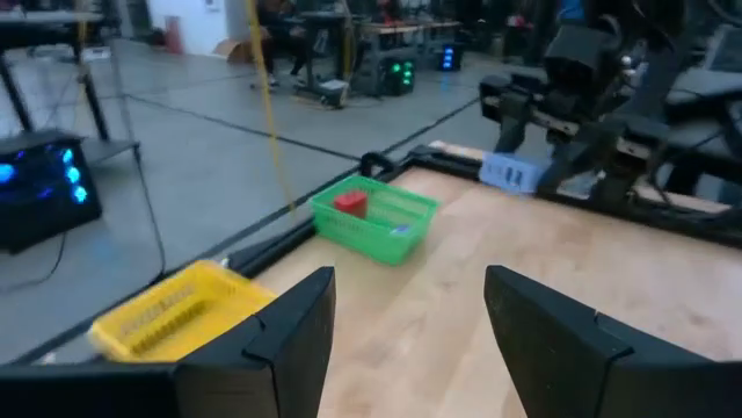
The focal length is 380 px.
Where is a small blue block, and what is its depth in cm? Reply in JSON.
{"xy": [508, 173], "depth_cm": 33.8}
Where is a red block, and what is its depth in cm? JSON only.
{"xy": [351, 202], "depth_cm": 51.6}
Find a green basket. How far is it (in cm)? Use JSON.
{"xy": [400, 208], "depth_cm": 55.9}
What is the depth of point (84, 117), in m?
3.099
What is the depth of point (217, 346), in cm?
6.3
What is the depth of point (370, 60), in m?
4.672
